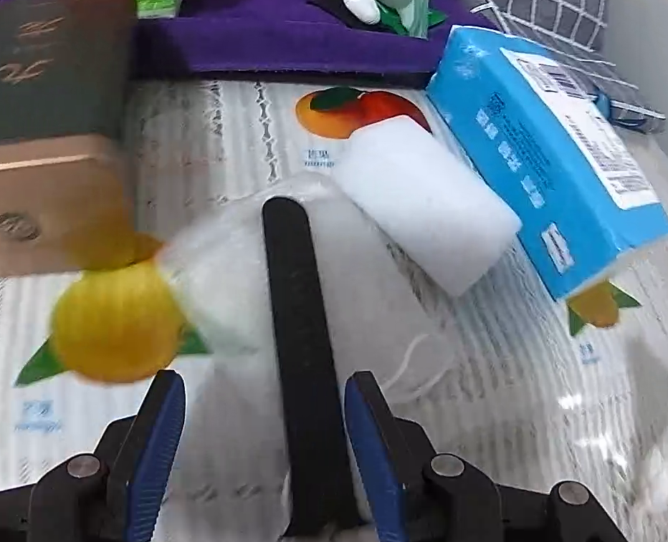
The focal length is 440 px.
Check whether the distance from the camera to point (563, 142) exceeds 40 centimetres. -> No.
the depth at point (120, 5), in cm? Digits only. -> 14.8
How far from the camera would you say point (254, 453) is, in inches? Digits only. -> 5.4
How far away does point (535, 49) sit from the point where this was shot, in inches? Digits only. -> 9.5
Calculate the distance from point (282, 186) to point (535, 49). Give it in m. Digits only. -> 0.196
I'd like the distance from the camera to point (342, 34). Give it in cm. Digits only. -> 22.1
